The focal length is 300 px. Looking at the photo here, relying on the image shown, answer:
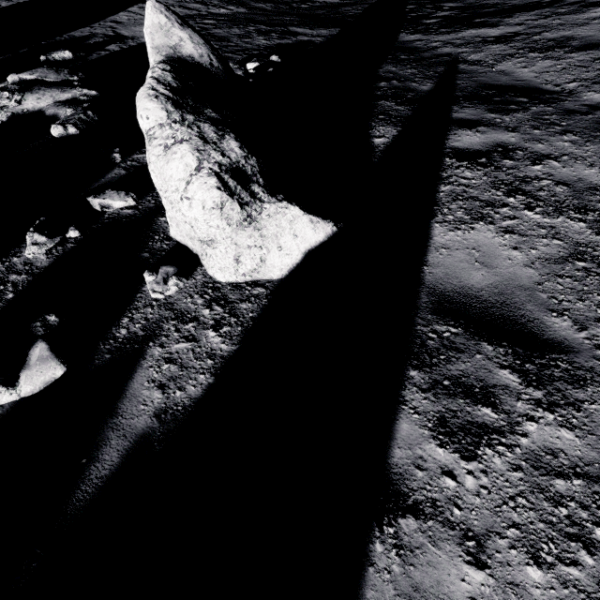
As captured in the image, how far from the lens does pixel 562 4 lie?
8.21 metres

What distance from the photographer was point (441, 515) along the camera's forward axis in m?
2.23

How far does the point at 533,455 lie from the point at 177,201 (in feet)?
12.9

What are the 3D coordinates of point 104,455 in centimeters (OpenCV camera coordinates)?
(-169, 134, 260)

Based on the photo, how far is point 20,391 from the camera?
2.82 meters

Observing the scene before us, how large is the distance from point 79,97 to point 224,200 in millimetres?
6517

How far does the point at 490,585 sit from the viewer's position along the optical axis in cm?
200

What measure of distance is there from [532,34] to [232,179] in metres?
9.41

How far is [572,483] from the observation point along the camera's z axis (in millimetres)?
2238

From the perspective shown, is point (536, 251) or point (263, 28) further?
point (263, 28)

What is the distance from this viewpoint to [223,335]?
3.23 metres

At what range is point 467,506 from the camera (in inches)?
88.3

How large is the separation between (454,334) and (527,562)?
175 centimetres

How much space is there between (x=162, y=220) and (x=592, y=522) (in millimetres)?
5345

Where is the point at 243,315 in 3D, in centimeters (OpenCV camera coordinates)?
(-64, 17, 337)

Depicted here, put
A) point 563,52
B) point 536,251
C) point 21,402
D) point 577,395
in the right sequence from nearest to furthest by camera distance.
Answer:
point 577,395, point 21,402, point 536,251, point 563,52

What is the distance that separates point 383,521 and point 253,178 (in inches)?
136

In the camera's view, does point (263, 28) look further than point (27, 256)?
Yes

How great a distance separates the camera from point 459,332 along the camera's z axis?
9.96ft

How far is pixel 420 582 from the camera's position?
204 centimetres

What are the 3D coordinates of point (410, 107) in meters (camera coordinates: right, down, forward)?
(2.14, -3.74, 5.82)

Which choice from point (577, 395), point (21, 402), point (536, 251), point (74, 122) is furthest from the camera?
point (74, 122)
